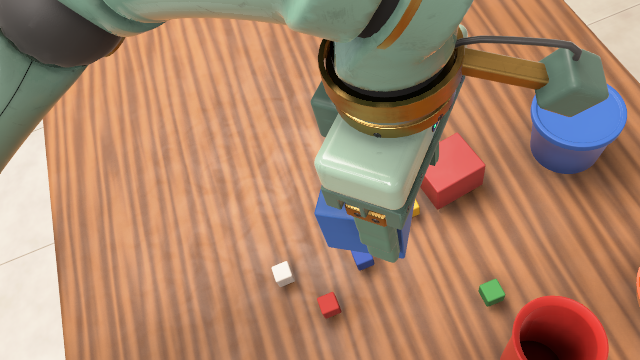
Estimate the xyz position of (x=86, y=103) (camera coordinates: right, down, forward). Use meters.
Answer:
(-0.391, -0.128, 0.902)

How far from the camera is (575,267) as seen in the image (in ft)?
2.06

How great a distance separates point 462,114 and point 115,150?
52.8 cm

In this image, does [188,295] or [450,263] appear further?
[188,295]

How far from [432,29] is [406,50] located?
16 mm

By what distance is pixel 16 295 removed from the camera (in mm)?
1654

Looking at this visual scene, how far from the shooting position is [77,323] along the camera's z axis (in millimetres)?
709

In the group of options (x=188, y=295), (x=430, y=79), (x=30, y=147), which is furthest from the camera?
(x=30, y=147)

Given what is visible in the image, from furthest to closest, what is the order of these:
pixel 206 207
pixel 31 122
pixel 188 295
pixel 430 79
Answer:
1. pixel 206 207
2. pixel 188 295
3. pixel 31 122
4. pixel 430 79

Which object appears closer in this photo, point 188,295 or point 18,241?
point 188,295

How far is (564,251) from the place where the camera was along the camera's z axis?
2.097 ft

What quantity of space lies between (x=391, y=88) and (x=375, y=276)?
1.516ft

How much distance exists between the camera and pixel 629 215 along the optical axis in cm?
64.6

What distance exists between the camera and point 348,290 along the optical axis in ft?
2.18

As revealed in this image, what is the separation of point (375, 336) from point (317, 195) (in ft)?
0.67

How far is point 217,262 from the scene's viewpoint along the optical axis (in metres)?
0.71

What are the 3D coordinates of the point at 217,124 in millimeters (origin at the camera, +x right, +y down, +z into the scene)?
(-158, -85, 829)

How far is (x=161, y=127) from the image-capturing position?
84.6 cm

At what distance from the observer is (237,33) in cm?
91.7

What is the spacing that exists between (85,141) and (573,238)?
0.72m

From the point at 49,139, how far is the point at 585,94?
0.85 meters

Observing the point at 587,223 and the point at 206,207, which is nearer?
the point at 587,223

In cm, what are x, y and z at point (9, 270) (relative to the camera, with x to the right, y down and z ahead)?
(-98.1, 28.6, 170.3)
